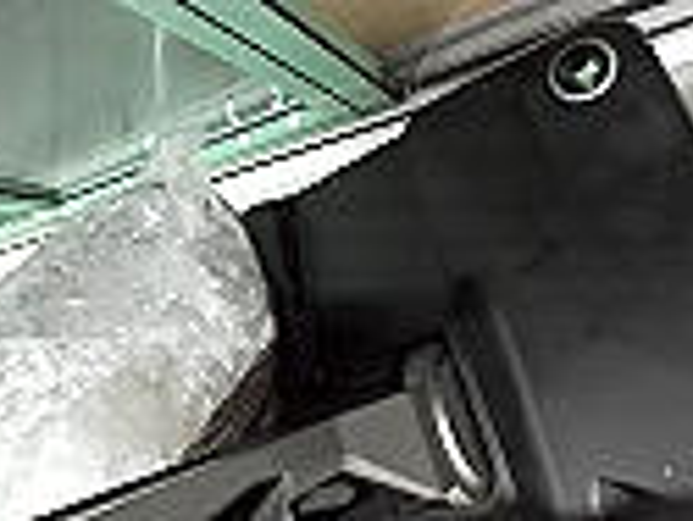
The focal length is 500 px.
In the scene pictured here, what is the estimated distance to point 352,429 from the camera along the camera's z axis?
12.47 inches

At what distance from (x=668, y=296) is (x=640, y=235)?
5.1 centimetres

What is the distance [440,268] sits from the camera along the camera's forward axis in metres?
0.46

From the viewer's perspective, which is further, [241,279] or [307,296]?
[307,296]

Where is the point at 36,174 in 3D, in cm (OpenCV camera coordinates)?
(-73.9, -20.6, 124.1)

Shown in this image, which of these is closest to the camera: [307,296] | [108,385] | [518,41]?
[108,385]

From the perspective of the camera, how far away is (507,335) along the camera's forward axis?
16.38 inches

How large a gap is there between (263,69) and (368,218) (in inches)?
10.56

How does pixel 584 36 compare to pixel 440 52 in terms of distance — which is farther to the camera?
pixel 440 52

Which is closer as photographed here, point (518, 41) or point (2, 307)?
point (2, 307)

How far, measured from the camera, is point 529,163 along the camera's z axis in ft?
1.42

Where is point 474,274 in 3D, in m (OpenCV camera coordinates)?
(0.114, 0.012, 0.443)

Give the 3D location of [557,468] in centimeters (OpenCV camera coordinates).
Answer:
(16.6, 16.4, 38.4)

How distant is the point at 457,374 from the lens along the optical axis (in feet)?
1.33

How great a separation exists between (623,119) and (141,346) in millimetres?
413

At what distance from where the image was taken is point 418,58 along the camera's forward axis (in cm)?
78.7

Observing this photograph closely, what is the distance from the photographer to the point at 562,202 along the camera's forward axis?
0.41 meters

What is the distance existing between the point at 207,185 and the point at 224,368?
14.1 cm

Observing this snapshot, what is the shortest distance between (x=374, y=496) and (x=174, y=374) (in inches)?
6.65

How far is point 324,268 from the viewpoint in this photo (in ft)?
1.89

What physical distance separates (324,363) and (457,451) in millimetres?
205

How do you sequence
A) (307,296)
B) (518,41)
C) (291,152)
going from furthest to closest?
(291,152)
(518,41)
(307,296)

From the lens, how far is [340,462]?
0.30 metres
